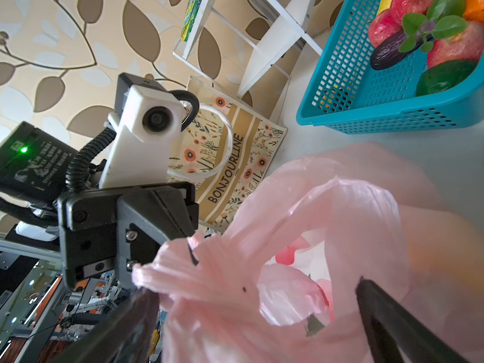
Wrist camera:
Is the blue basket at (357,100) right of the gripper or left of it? It's right for the blue basket at (357,100).
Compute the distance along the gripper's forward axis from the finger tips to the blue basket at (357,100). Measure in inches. It's 14.5 in.
